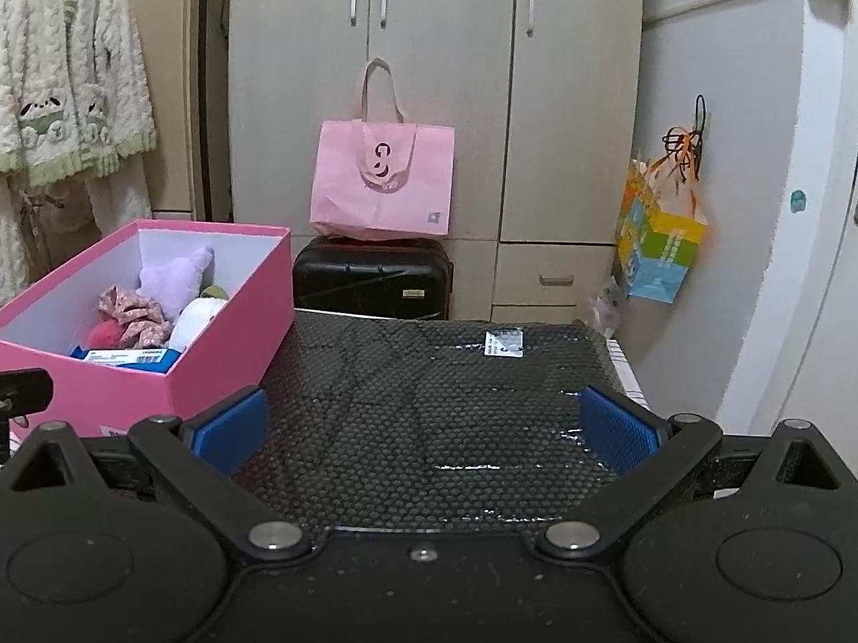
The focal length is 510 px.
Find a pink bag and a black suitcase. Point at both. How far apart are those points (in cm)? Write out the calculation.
Pink bag: at (383, 179), depth ~ 111.1 cm
Black suitcase: at (387, 279), depth ~ 108.8 cm
Difference in the image plane ~ 22.5 cm
Depth difference = 111.1 - 108.8 = 2.3 cm
Distance = sqrt(difference in the image plane**2 + depth difference**2) = sqrt(22.5**2 + 2.3**2) = 22.6 cm
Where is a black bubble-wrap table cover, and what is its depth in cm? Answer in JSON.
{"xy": [394, 426], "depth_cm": 41.1}
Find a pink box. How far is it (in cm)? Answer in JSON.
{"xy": [38, 328], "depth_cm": 35.6}
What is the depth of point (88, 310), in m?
0.44
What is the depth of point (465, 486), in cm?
34.8
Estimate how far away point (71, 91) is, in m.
0.91
